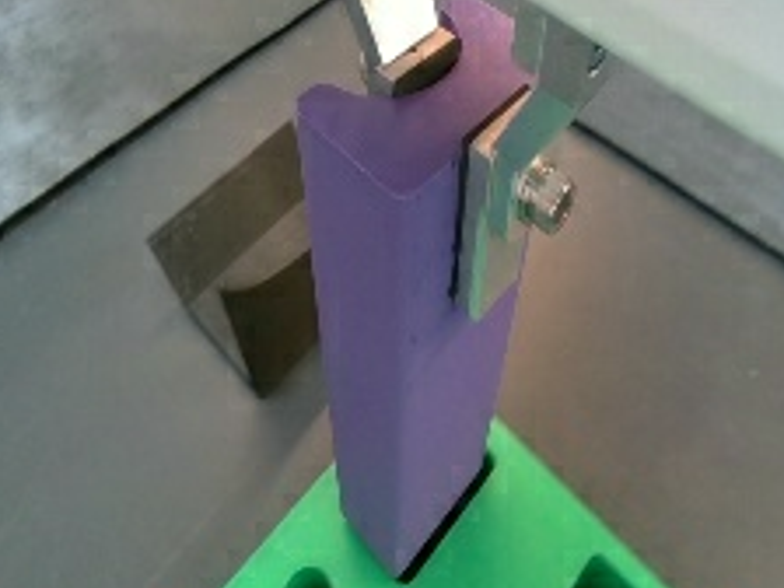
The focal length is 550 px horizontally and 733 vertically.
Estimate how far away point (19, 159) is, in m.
0.41
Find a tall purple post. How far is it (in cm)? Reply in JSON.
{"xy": [411, 383], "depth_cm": 15.0}
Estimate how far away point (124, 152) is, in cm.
44.3
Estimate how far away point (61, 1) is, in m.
0.42
